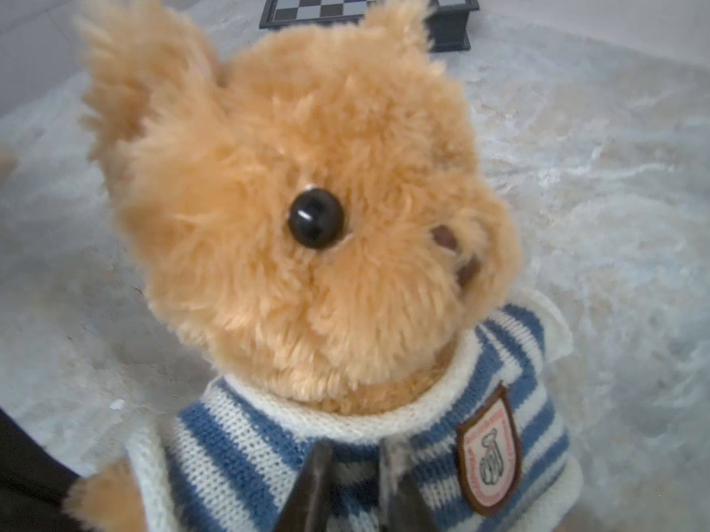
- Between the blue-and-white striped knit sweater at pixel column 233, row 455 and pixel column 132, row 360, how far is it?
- 18.0 cm
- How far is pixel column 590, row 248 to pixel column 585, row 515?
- 17.1 cm
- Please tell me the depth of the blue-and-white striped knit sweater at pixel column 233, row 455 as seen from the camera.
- 8.8 cm
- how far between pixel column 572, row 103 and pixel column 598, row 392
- 27.4 cm
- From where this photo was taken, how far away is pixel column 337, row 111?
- 8.3 cm
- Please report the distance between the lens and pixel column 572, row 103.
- 32.3 cm
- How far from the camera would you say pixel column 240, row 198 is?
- 8.1 cm
